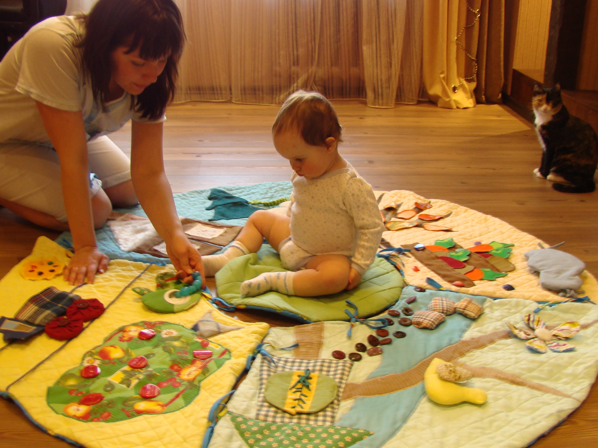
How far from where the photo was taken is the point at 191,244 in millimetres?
1682

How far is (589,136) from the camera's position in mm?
2321

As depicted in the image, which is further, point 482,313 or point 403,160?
point 403,160

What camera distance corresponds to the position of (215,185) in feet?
7.61

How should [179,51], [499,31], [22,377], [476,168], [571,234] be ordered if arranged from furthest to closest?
[499,31] > [476,168] > [571,234] > [179,51] > [22,377]

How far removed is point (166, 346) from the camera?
131 centimetres

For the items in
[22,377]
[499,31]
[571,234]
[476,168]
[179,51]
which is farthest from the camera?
[499,31]

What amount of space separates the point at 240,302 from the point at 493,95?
2759 mm

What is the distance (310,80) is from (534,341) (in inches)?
103

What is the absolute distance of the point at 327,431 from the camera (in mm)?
1099

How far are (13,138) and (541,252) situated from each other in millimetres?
1600

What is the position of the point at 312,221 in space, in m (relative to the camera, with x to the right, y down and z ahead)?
(0.03, -0.01, 1.53)

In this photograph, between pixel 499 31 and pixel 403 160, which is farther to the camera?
pixel 499 31

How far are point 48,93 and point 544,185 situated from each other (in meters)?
1.84

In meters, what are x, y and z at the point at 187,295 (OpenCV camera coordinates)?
(-0.28, 0.18, 1.50)

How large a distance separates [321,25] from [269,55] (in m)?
0.36

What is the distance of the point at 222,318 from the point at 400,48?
2.58 meters

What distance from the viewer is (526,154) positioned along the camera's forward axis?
2763mm

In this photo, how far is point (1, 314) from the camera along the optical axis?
4.61ft

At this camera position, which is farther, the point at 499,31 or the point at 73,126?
the point at 499,31

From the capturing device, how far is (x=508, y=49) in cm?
367

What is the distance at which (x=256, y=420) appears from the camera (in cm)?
112

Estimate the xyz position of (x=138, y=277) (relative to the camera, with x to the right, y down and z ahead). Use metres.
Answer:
(-0.43, 0.14, 1.58)
